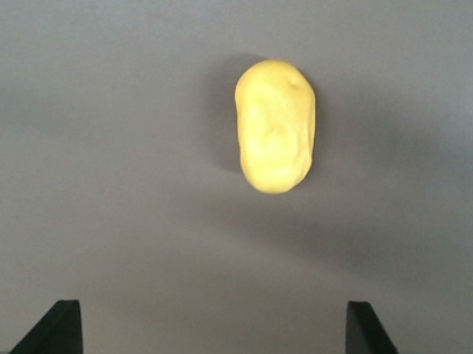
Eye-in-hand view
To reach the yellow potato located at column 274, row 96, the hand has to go right.
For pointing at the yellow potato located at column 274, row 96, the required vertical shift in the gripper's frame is up.
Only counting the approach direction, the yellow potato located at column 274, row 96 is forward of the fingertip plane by 114 millimeters.
